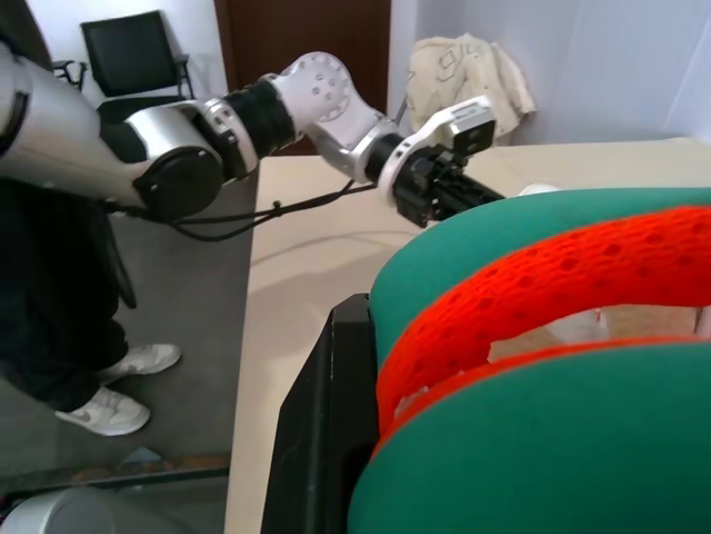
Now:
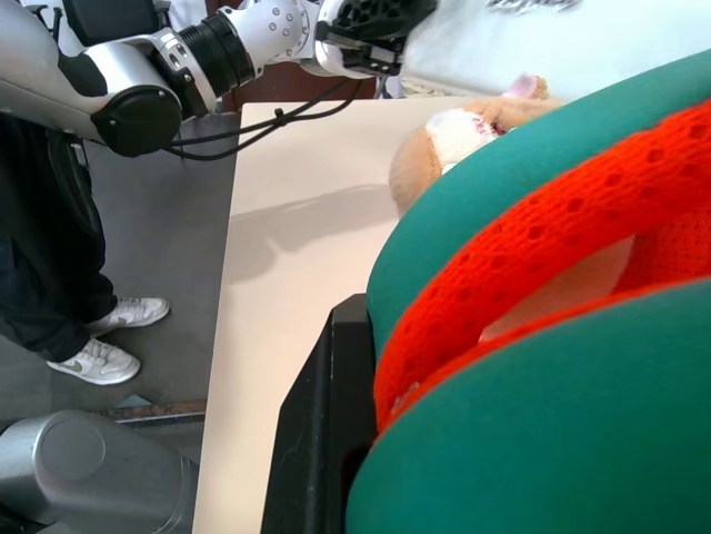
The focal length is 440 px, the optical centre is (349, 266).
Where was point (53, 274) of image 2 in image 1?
[66, 322]
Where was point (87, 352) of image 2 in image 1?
[96, 401]
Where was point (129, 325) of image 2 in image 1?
[139, 372]
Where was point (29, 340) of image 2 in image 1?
[38, 390]
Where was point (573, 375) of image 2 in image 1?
on the gripper
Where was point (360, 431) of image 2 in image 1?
on the gripper
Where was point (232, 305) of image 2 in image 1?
[256, 376]
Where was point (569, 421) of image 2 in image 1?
on the gripper
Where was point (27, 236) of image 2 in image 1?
[42, 285]
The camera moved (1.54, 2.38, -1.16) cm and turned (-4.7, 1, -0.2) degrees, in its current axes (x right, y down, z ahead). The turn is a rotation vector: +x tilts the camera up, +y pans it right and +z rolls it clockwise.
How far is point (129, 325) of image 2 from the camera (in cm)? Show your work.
In image 1: (139, 372)
Lens distortion: small
Without the rotation = (139, 372) rotated by (4.7, -1, 0.2) degrees = (133, 334)
Shift in y = 334 - 325 = 9 px, too small to triangulate
Depth by eye ≈ 110.5 cm
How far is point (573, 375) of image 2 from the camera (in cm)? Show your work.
In image 1: it moves with the camera, so can't triangulate
Depth by eye ≈ 4.9 cm
